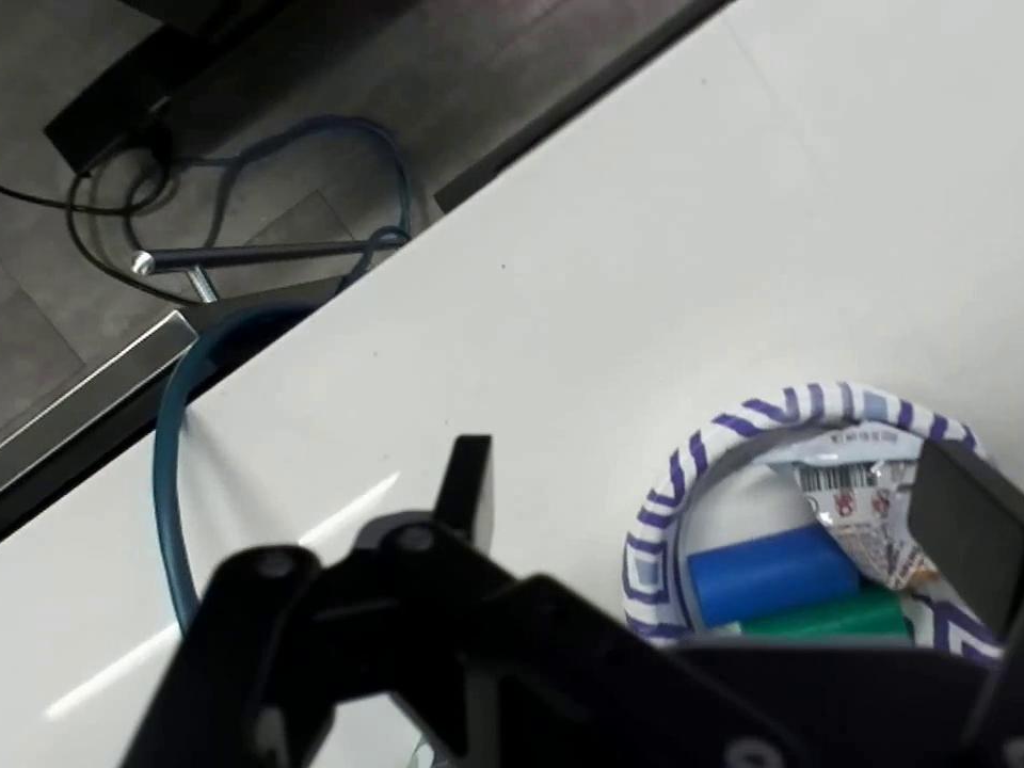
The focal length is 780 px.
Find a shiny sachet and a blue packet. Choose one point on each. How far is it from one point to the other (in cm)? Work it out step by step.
Shiny sachet: pixel (858, 511), depth ~ 28.5 cm
Blue packet: pixel (771, 575), depth ~ 30.3 cm
Gap across the image ~ 3.8 cm
Depth gap = 30.3 - 28.5 = 1.8 cm
Distance = sqrt(gap across the image**2 + depth gap**2) = sqrt(3.8**2 + 1.8**2) = 4.2 cm
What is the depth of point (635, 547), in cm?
29.2
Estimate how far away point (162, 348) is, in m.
0.37
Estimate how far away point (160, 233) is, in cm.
117.1
